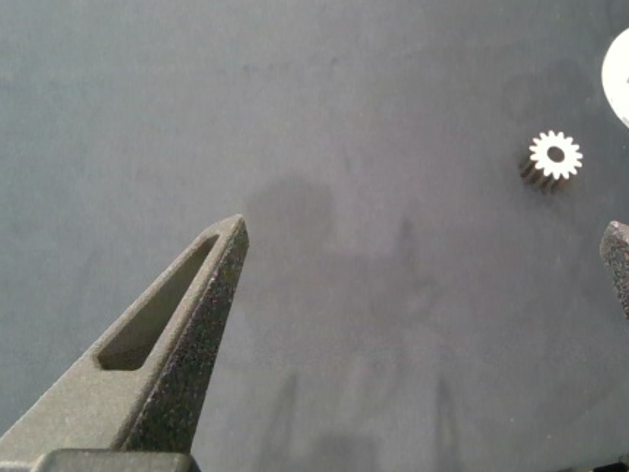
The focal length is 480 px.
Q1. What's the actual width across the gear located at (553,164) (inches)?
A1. 1.5 inches.

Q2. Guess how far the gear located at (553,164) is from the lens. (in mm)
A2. 370 millimeters.

